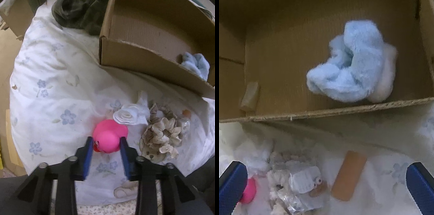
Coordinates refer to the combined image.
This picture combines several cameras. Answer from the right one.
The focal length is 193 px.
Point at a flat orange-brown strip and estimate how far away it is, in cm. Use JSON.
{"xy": [350, 180], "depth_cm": 19.8}
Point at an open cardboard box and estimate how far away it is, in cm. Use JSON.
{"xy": [395, 105], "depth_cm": 11.7}
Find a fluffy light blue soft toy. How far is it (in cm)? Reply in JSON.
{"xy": [353, 63], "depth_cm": 17.7}
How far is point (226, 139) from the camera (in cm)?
29.4
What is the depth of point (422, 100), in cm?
10.9
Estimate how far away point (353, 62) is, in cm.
17.6
